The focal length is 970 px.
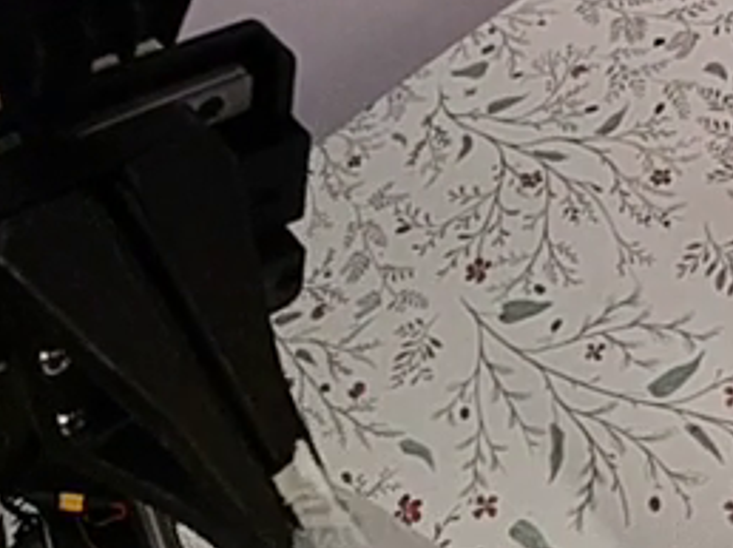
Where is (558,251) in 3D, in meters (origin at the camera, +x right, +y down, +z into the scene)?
(0.115, -0.014, 0.575)

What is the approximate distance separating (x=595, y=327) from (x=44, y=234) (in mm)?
411

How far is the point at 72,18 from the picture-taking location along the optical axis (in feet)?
0.42

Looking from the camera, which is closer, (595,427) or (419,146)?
(595,427)

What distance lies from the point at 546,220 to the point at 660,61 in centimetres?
15.2

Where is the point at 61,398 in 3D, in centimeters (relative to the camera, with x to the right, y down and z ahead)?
(-5.9, 2.3, 18.0)

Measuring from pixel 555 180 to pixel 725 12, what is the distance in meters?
0.18

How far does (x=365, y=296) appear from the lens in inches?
25.07

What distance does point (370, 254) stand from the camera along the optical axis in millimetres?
659

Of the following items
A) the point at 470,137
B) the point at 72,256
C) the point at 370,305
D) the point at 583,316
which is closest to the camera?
the point at 72,256

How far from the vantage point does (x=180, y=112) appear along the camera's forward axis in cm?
17.9

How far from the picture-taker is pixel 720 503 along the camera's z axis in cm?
42.0

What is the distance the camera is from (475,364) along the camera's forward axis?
21.77 inches

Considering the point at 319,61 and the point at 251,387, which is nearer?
the point at 251,387

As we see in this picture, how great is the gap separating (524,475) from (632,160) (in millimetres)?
222

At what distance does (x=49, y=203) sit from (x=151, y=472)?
0.06m

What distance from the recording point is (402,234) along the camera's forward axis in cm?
65.8

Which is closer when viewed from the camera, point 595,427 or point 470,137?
point 595,427

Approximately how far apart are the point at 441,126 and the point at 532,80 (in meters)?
0.07

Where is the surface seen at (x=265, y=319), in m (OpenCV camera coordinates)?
(-0.017, 0.008, 0.163)

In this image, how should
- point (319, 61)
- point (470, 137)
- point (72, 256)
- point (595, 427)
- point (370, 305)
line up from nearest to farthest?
point (72, 256) → point (595, 427) → point (370, 305) → point (470, 137) → point (319, 61)

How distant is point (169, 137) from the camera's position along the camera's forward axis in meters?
0.17

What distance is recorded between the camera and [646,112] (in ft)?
2.01
